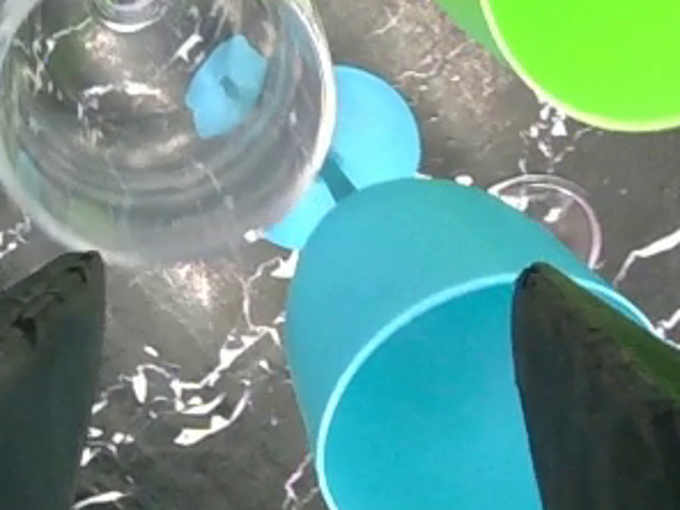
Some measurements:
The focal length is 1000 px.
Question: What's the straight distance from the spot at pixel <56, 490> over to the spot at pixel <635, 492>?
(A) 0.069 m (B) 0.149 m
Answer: A

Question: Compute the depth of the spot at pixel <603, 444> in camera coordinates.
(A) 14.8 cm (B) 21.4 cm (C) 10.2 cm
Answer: C

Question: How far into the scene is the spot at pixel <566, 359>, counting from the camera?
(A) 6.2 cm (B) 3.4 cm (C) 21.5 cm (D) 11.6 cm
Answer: D

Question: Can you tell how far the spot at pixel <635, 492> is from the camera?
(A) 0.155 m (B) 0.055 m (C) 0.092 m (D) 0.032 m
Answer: C

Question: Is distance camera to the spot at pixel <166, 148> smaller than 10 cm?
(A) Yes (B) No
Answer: B

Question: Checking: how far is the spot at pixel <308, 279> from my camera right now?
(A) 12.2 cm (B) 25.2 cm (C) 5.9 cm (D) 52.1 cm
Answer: B

